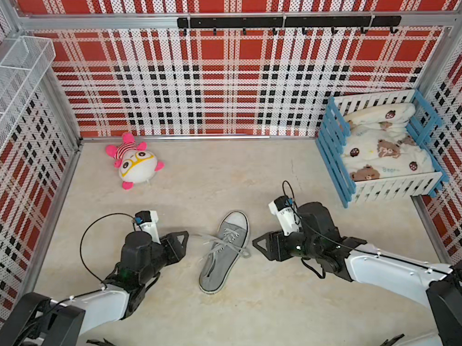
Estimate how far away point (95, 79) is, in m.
1.108
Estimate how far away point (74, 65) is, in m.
1.058
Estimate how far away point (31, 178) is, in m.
1.009
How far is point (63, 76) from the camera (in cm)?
109.7
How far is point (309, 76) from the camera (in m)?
1.096
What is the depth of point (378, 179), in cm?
100.4
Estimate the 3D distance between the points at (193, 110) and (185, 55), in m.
0.231
